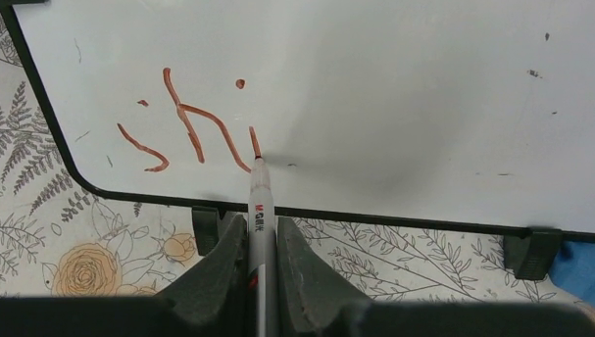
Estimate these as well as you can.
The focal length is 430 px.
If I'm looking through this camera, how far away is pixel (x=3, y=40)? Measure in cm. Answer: About 27.8 cm.
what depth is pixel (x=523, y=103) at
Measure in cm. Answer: About 17.5 cm.
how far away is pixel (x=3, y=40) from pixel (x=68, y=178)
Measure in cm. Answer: About 11.8 cm.
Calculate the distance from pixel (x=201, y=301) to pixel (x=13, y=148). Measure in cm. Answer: About 24.5 cm.
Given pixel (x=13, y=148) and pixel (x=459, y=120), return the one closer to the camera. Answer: Pixel (x=459, y=120).
